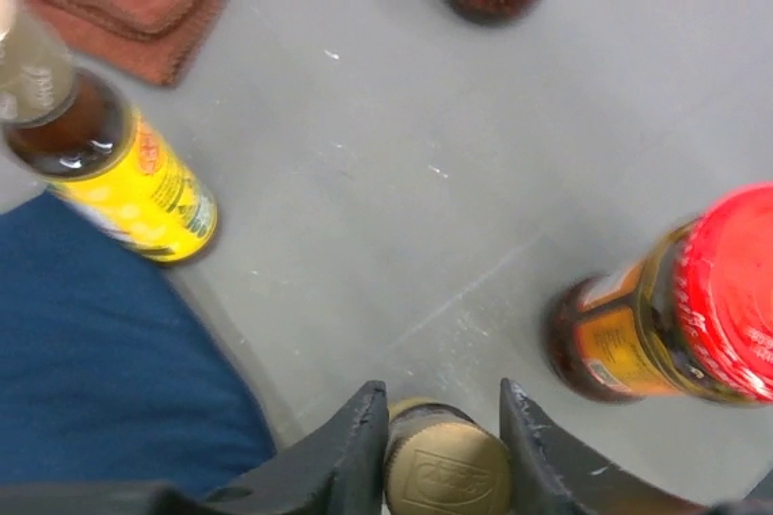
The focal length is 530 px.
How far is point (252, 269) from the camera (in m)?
0.265
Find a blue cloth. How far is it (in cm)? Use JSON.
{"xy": [118, 389], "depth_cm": 22.0}
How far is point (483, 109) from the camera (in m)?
0.294
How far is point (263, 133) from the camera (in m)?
0.275
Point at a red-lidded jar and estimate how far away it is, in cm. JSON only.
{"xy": [742, 311], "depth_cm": 14.8}
